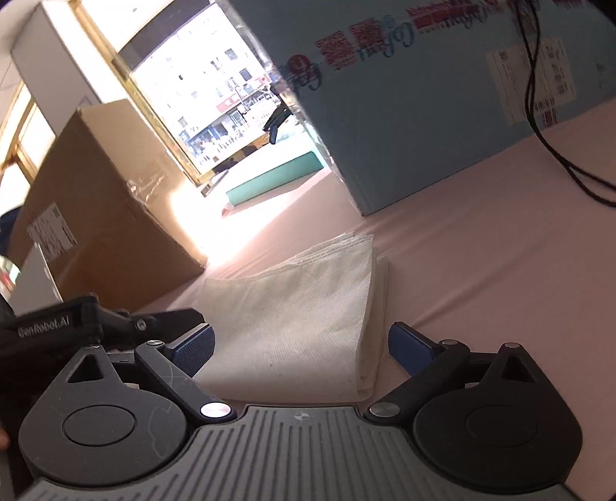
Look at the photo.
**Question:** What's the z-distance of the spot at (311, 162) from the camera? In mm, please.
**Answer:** The depth is 431 mm.

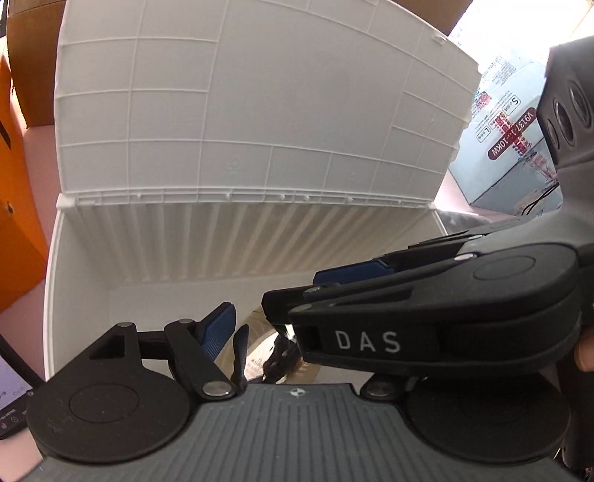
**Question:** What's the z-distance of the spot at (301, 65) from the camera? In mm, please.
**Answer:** The depth is 92 mm.

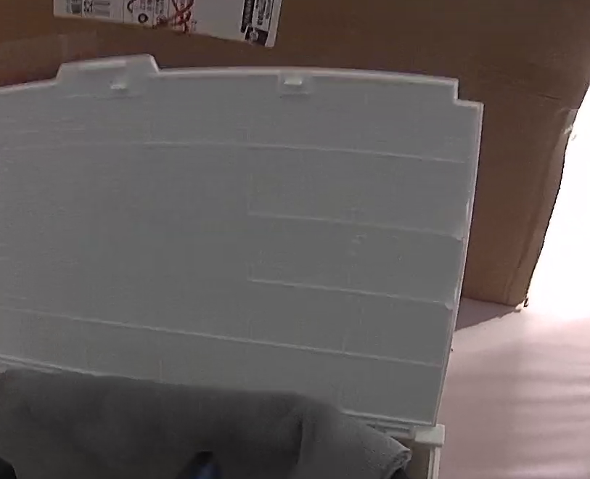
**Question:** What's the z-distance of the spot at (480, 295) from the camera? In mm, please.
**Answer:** The depth is 324 mm.

